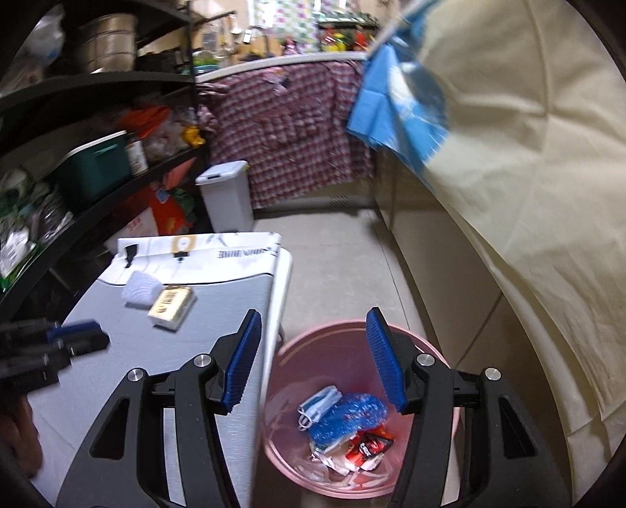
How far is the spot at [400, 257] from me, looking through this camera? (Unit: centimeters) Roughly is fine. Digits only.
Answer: 91
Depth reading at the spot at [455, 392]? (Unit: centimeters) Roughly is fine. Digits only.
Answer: 6
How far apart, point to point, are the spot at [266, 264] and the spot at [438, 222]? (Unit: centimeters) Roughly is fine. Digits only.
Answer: 37
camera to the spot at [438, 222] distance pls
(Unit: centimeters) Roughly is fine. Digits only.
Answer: 47
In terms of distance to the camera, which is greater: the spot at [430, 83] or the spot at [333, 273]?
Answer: spot at [333, 273]
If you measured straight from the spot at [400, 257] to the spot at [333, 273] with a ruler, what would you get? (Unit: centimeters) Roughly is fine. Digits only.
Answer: 28
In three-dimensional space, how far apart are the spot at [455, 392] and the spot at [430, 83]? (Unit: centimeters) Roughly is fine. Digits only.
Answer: 43
